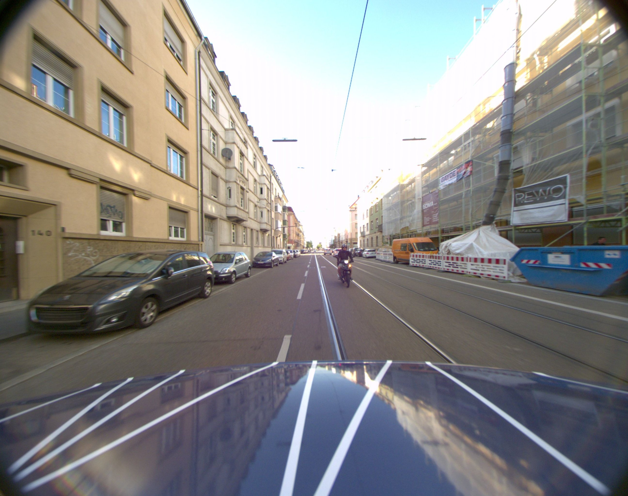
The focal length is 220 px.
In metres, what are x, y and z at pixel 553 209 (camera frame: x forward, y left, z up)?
(9.81, -10.61, 1.83)

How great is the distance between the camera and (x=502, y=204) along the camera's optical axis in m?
14.6

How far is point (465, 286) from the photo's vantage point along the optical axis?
888 centimetres

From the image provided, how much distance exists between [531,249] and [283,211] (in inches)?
1799

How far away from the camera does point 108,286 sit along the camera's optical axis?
14.8 ft

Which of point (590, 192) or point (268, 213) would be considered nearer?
point (590, 192)

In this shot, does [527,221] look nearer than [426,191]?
Yes

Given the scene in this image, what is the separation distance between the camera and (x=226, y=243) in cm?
1871

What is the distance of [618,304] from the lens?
610 cm

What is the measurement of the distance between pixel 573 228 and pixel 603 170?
306cm

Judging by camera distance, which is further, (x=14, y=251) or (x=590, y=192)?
(x=590, y=192)

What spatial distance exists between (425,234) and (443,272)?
1319cm

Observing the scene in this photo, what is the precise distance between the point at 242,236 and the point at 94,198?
1534 cm

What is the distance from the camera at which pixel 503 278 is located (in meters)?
9.52

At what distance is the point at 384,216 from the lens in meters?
33.4

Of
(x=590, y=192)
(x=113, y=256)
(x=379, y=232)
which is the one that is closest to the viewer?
(x=113, y=256)

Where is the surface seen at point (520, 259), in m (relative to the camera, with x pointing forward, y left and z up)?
(9.02, -8.40, -0.35)

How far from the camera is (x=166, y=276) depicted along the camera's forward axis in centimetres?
525

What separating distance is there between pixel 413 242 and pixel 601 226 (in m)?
9.64

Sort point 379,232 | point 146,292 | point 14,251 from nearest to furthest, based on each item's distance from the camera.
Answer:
point 146,292 < point 14,251 < point 379,232

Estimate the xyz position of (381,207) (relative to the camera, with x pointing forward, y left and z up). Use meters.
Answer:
(40.71, -12.32, 7.85)

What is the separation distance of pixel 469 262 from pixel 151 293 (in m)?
13.4

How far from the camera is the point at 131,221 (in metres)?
8.97
